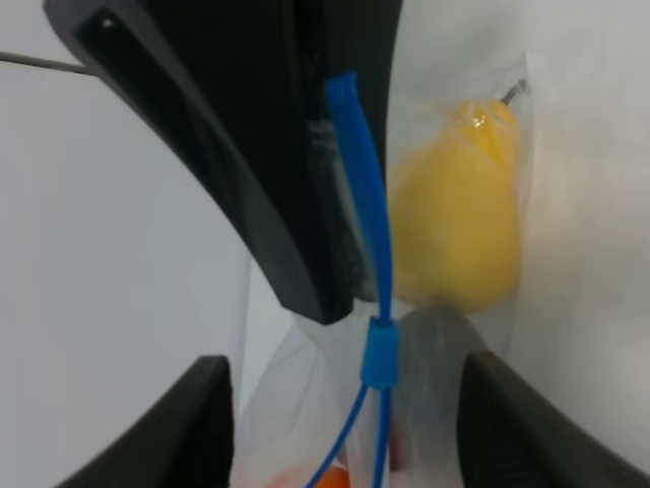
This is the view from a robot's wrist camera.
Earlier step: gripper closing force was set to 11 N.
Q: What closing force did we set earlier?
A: 11 N
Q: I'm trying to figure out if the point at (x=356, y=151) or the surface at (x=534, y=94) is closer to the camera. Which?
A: point at (x=356, y=151)
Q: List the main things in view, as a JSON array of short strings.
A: ["black gripper fingers", "black object with long flat sections", "blue cord or strap", "yellow pear-shaped item", "clear plastic bag", "orange-red item"]
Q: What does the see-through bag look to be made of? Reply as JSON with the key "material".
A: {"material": "plastic"}
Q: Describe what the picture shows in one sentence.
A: A close-up between two black gripper fingers of a black object and a blue cord, with a yellow pear-shaped item and clear plastic behind them on a pale background.
